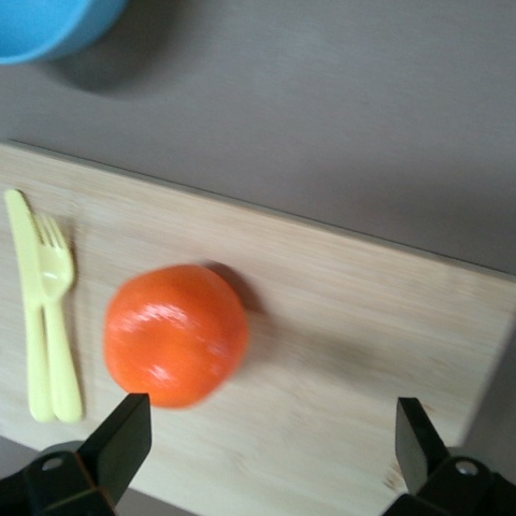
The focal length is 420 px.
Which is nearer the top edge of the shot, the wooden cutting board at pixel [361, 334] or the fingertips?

the wooden cutting board at pixel [361, 334]

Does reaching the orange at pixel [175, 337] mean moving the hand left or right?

left

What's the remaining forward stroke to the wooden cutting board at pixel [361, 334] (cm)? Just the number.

7.6

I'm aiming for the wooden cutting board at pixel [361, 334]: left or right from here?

right

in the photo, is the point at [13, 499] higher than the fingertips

no

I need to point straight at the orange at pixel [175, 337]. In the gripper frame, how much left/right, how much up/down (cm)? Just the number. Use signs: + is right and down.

(-4.9, -2.3)

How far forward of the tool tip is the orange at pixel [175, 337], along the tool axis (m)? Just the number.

0.038

